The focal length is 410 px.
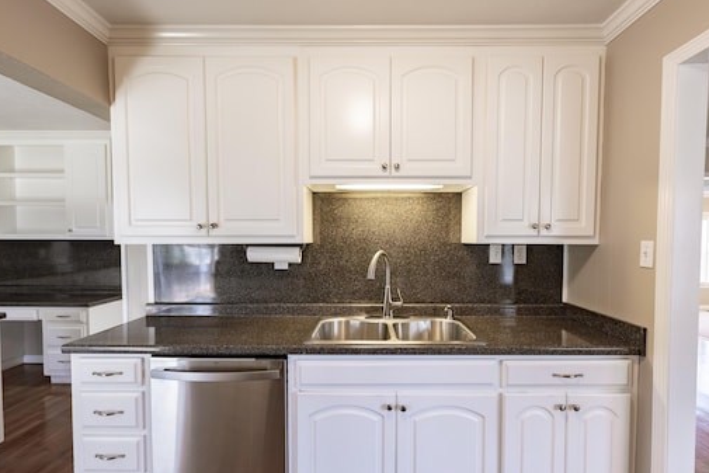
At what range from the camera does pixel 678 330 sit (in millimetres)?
1578

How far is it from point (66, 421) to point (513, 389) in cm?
321

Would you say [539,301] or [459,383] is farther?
[539,301]

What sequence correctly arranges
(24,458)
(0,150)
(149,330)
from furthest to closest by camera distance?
(0,150) > (24,458) > (149,330)

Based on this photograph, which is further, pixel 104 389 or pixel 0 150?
pixel 0 150

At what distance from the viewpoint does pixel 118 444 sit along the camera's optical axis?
182cm

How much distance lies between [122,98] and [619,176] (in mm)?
2498

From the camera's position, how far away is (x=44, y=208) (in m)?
4.30

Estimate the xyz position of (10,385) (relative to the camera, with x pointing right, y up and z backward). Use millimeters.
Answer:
(-3174, -1380, -3810)

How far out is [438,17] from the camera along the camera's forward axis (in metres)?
1.99

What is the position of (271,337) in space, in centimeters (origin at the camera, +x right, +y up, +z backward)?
(-39, -48, -193)

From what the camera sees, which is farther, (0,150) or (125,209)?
(0,150)

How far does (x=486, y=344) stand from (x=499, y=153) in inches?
37.7

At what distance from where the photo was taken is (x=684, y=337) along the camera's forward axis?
1579 mm

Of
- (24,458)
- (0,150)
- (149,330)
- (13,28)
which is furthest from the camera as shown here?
(0,150)

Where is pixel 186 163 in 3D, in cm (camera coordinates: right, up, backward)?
(-87, 37, -215)

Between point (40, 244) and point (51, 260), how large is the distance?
19 cm

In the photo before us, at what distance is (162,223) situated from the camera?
2162 millimetres

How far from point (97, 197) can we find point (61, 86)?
245 cm

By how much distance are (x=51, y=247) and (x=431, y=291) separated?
404cm

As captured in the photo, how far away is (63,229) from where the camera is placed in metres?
4.18

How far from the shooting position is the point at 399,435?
1777mm

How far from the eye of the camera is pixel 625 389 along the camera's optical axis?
1759 mm
